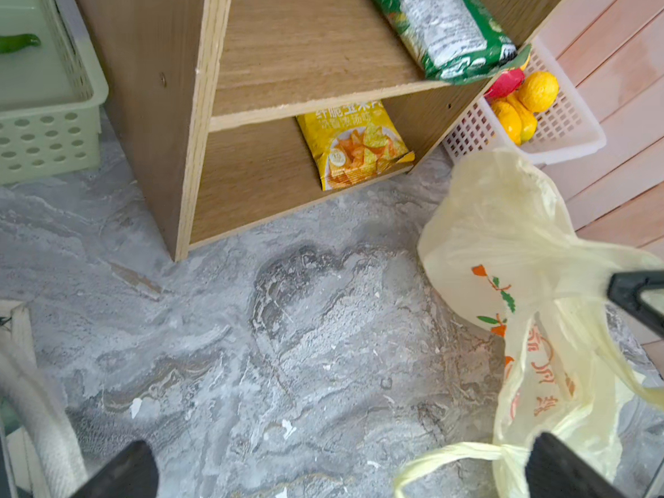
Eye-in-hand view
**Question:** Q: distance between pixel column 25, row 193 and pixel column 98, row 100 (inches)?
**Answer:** 4.2 inches

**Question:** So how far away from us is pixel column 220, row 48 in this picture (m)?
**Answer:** 0.170 meters

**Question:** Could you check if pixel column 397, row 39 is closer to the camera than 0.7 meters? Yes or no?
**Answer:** yes

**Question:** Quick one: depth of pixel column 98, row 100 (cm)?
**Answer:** 28.5 centimeters

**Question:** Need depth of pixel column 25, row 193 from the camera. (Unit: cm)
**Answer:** 32.0 centimeters

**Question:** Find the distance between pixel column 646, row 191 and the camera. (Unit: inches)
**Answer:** 22.2 inches

